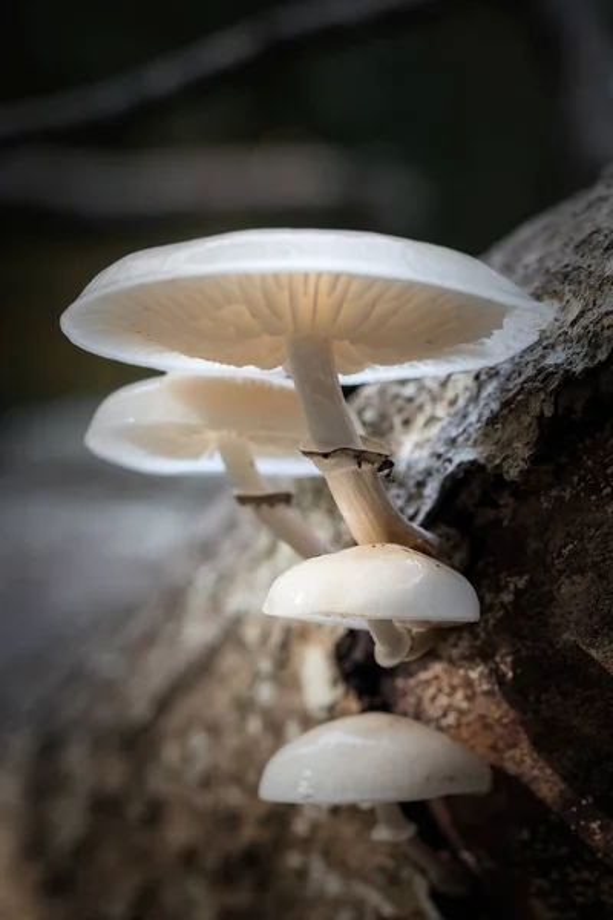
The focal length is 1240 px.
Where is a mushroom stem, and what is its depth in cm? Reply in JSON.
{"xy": [339, 436], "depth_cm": 16.8}
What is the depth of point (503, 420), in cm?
17.7
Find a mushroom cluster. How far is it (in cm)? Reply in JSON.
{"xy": [310, 428], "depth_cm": 16.9}
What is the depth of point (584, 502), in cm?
16.7
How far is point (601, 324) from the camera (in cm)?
16.6
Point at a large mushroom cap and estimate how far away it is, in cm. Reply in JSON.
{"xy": [305, 299], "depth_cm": 15.7}
